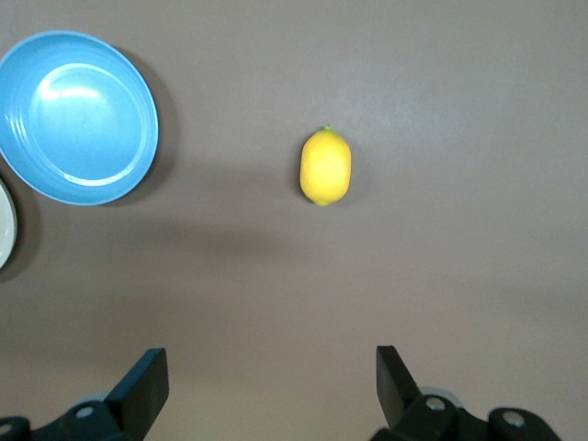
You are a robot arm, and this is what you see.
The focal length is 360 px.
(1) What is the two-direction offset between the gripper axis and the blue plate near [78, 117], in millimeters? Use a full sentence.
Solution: The in-plane displacement from the gripper axis to the blue plate near [78, 117] amounts to 253 mm left and 156 mm up.
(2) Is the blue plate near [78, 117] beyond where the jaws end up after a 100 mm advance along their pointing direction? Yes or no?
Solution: Yes.
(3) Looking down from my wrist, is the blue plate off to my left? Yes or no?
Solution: Yes.
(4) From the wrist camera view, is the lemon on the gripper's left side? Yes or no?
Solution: No.
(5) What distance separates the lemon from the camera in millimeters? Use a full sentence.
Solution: The camera is separated from the lemon by 391 mm.
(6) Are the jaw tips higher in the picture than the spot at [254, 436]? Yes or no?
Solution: Yes.
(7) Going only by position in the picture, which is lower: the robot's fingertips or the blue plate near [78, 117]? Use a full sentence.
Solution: In the picture, the robot's fingertips appear lower than the blue plate near [78, 117].
